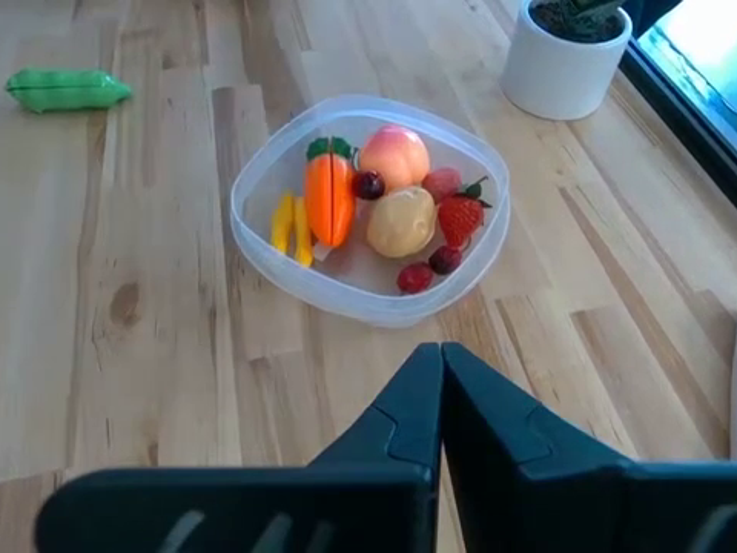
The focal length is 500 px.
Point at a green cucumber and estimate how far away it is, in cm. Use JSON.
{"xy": [68, 89], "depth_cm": 41.6}
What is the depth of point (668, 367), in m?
0.34
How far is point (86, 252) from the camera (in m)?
0.35
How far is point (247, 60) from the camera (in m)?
0.49
